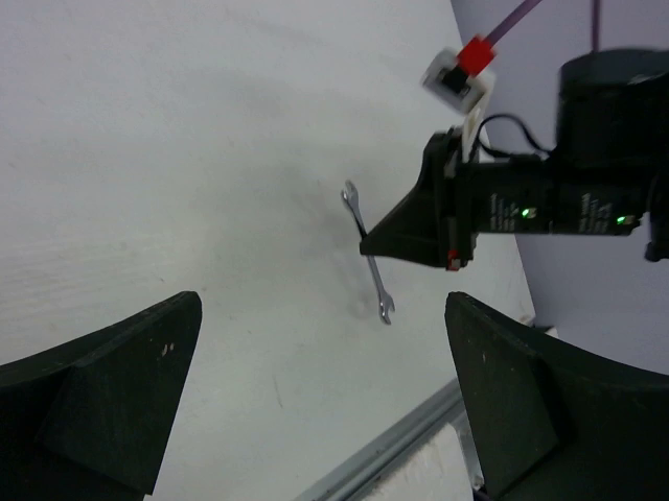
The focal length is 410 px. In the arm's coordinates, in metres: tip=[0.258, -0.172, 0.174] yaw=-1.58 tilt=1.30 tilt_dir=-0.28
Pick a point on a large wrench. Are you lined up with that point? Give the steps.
Large wrench: pixel (384, 297)
Spot straight below the gripper: (144, 339)
Offset right in the image ≈ 0.241 m
Offset up in the image ≈ 0.061 m
Image right, in the arm's axes = (cos(yaw), sin(yaw)) = (cos(-1.58), sin(-1.58)) = (-0.009, -1.000)
Image up, in the arm's axes = (-sin(yaw), cos(yaw)) = (1.000, -0.009)
Move = offset right × image right + offset up × image up = 0.241 × (-0.009, -1.000) + 0.061 × (1.000, -0.009) = (0.059, -0.242) m
Goal = tip + move = (0.258, -0.172) + (0.059, -0.242) = (0.317, -0.414) m
Distance to move = √(0.059² + (-0.242)²) = 0.249 m
Lined up (within 0.02 m)? 0.249 ≥ 0.02, so no
